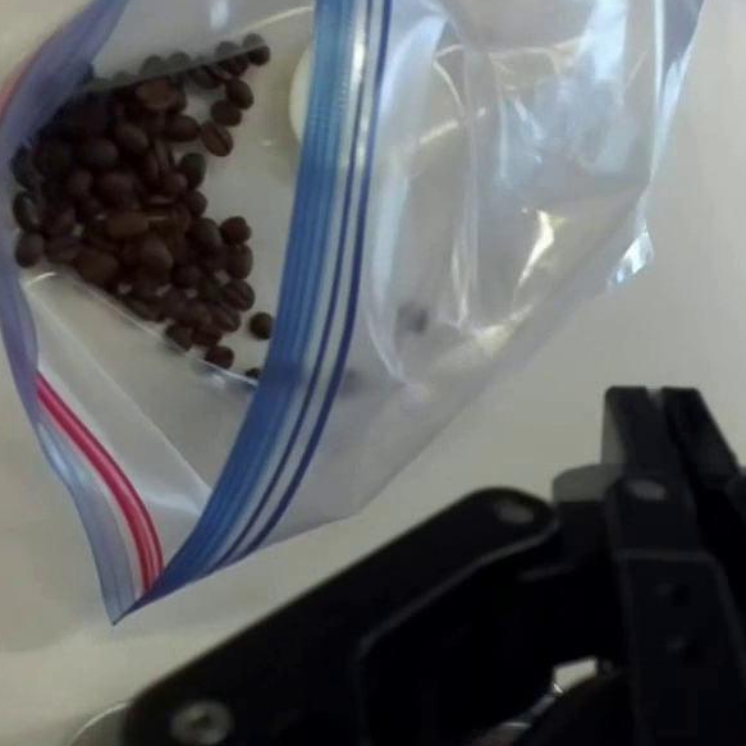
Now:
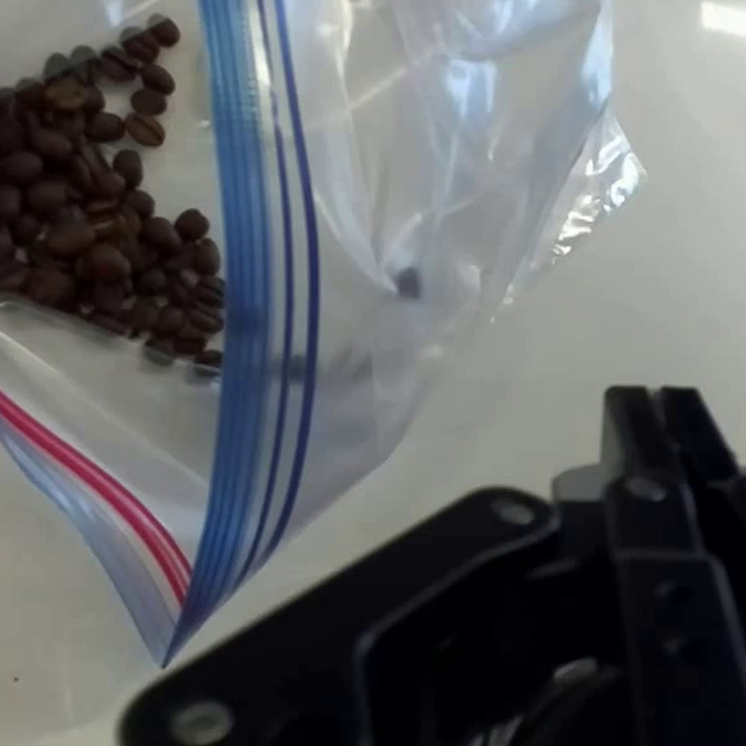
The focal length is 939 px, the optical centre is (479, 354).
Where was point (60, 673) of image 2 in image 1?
[21, 605]
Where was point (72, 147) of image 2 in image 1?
[147, 143]
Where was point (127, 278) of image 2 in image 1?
[166, 269]
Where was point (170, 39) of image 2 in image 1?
[261, 58]
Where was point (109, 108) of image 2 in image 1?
[189, 110]
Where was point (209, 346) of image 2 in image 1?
[222, 342]
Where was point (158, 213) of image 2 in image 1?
[207, 214]
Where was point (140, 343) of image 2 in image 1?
[162, 328]
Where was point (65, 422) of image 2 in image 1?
[80, 389]
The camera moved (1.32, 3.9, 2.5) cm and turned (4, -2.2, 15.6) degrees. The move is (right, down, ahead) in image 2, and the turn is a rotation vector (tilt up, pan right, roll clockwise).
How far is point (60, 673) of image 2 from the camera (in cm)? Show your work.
In image 1: (21, 605)
Lens distortion: small
Without the rotation = (21, 605) rotated by (-4, 2.2, -15.6) degrees = (147, 782)
Disparity in y = 782 - 673 = 109 px
Pixels from centre = 782 - 354 = 428 px
Depth = (focal length * move down - pixels from centre * move ahead) / disparity = (939 * 3.9 - 428 * 2.5) / 109 = (3662.1 - 1070) / 109 = 2592.1 / 109 = 23.8 cm
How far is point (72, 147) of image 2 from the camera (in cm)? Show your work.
In image 1: (147, 143)
Lens distortion: small
Without the rotation = (147, 143) rotated by (-4, 2.2, -15.6) degrees = (155, 302)
Disparity in y = 302 - 147 = 155 px
Pixels from centre = 302 - 354 = -52 px
Depth = (focal length * move down - pixels from centre * move ahead) / disparity = (939 * 3.9 - (-52) * 2.5) / 155 = (3662.1 - (-130)) / 155 = 3792.1 / 155 = 24.5 cm
